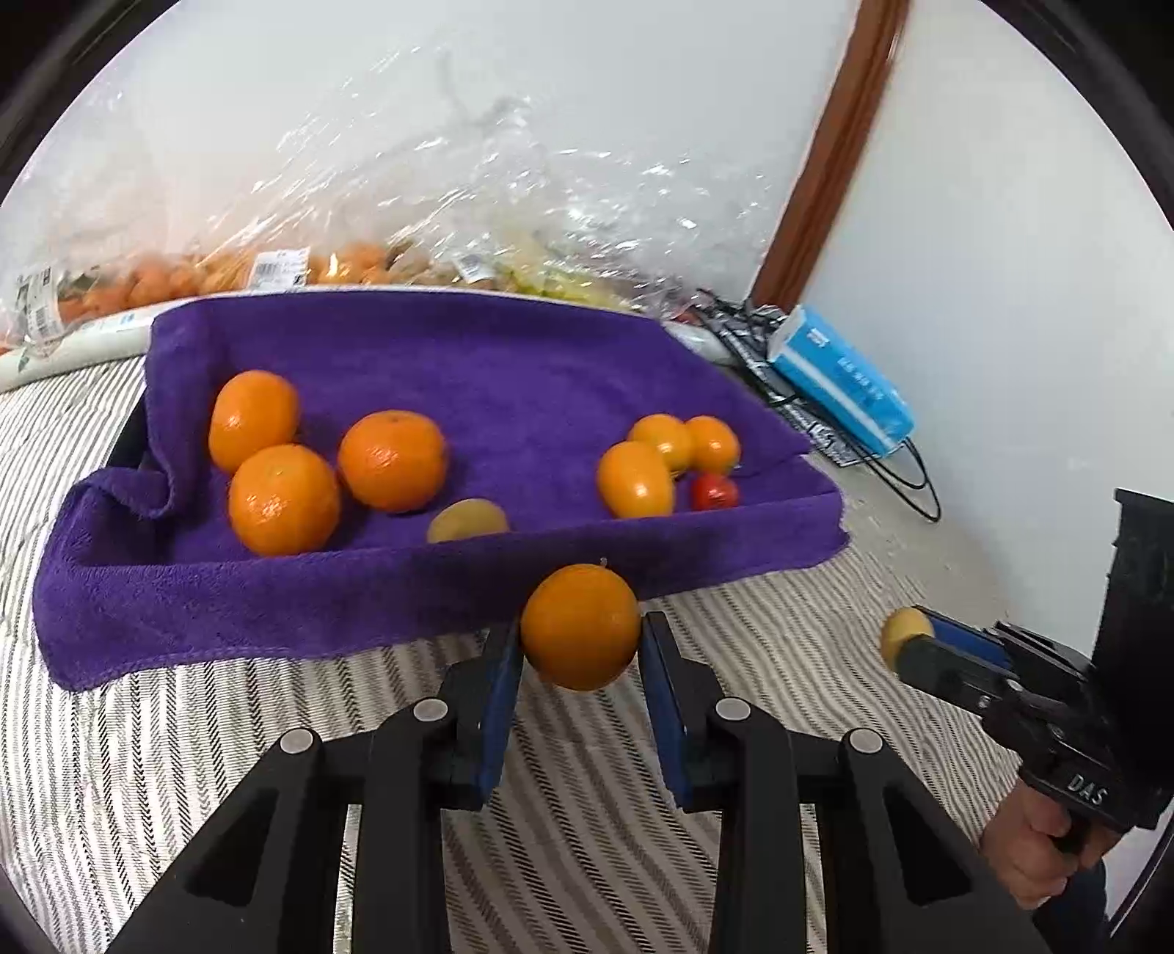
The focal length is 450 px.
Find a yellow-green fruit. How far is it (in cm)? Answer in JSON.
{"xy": [467, 519], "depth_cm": 14.3}
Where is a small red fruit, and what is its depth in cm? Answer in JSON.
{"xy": [714, 492], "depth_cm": 21.2}
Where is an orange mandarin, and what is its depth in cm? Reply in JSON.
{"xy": [579, 624], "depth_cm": 10.6}
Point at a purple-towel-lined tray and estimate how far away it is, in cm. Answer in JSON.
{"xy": [366, 587], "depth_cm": 11.1}
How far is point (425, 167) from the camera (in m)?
0.281
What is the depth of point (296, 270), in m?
0.247
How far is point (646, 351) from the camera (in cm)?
31.8
